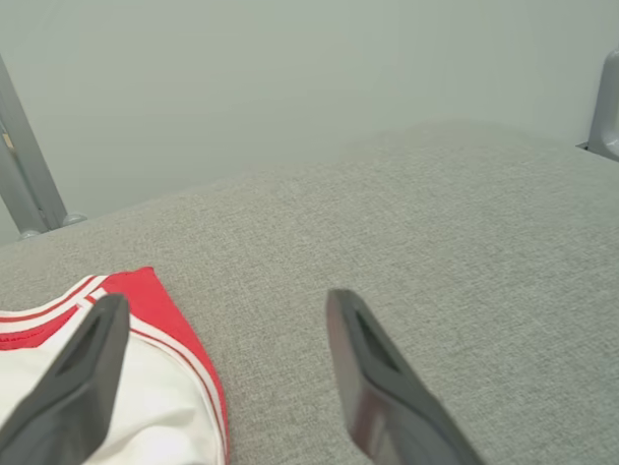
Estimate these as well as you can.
range the spot at column 188, row 171 to the spot at column 158, row 392 (centimetres) = 60
which nearer the spot at column 250, row 279 or the spot at column 59, row 150 = spot at column 250, row 279
the spot at column 158, row 392 behind the spot at column 426, row 427 (depth) (centimetres) = 10
measured depth of the spot at column 188, row 421 (centimetres) = 17
the spot at column 188, row 171 depth from viewpoint (centimetres) = 74
the spot at column 426, row 427 to the spot at column 250, row 279 dist (centimetres) = 22
